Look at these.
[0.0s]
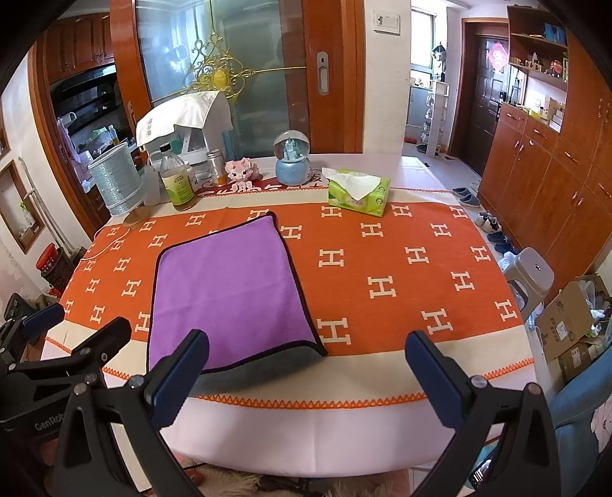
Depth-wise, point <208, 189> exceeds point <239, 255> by 211 mm.
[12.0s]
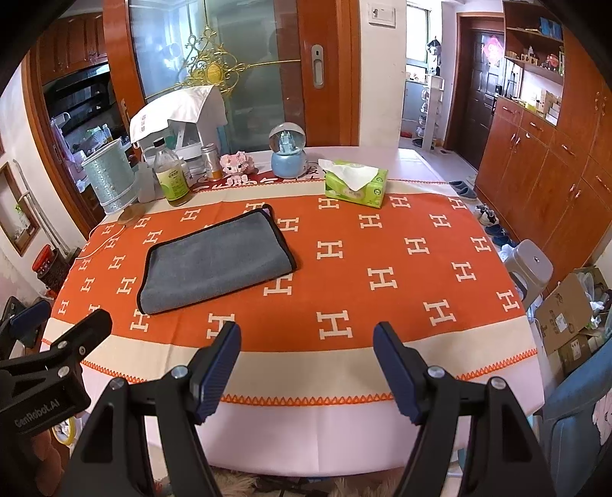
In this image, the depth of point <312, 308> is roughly 354 mm.
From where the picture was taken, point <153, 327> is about 337 mm away.
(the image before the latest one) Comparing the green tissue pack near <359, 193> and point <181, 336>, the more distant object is the green tissue pack near <359, 193>.
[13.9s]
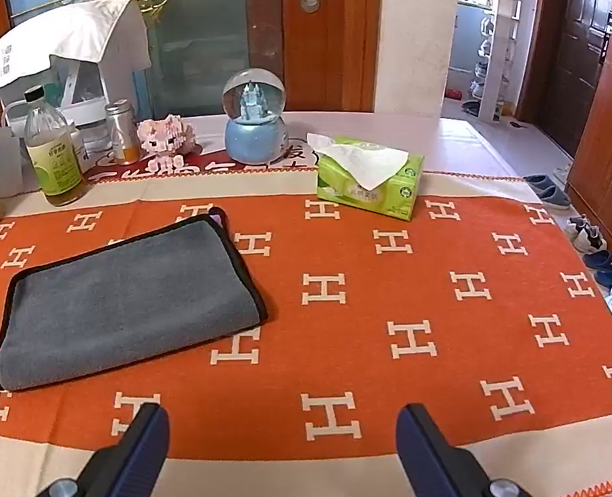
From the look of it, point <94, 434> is 295 mm from the camera.
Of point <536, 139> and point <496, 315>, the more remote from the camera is point <536, 139>.
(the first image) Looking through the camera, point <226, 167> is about 607 mm away.
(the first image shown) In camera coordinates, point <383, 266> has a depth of 420 mm.
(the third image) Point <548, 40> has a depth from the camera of 2454 mm.
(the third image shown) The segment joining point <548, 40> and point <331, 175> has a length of 3142 mm.
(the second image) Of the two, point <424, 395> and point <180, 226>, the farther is point <180, 226>.
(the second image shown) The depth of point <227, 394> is 271 mm.
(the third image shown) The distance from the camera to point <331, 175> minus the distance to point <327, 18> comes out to -189 mm.
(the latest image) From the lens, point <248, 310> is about 382 mm away.
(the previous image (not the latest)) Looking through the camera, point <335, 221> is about 483 mm away.
